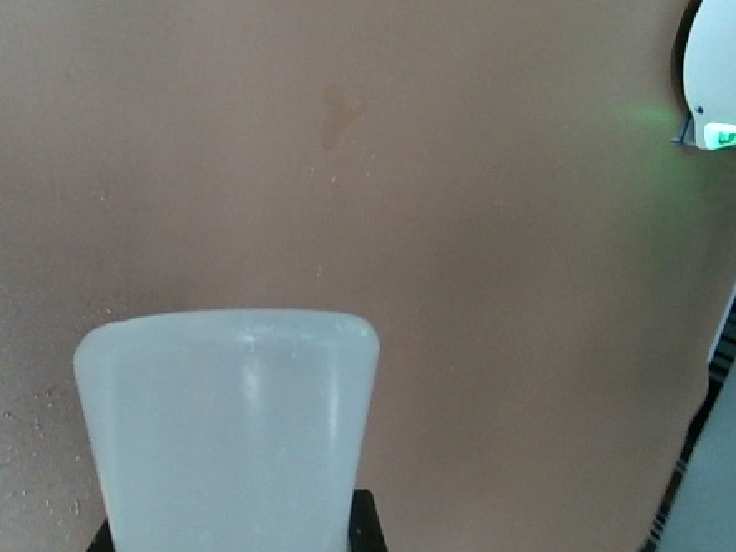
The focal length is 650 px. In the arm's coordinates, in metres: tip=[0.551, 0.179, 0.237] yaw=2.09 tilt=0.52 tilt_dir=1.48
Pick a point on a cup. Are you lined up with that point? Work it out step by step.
Cup: at (226, 414)
Where the gripper would land: (245, 519)
Gap right in the image ≈ -0.006 m
Gap up in the image ≈ 0.039 m
Image right, in the arm's axes = (cos(yaw), sin(yaw)) = (cos(2.09), sin(2.09)) = (-0.496, 0.868)
Image up, in the arm's axes = (-sin(yaw), cos(yaw)) = (-0.868, -0.496)
Move = gap right · image right + gap up · image up = -0.006 · (-0.496, 0.868) + 0.039 · (-0.868, -0.496) = (-0.031, -0.025) m
New position = tip + move = (0.551, 0.179) + (-0.031, -0.025) = (0.520, 0.154) m
Length of the move = √((-0.031)² + (-0.025)²) = 0.040 m
Lined up (within 0.02 m)? 0.040 ≥ 0.02, so no
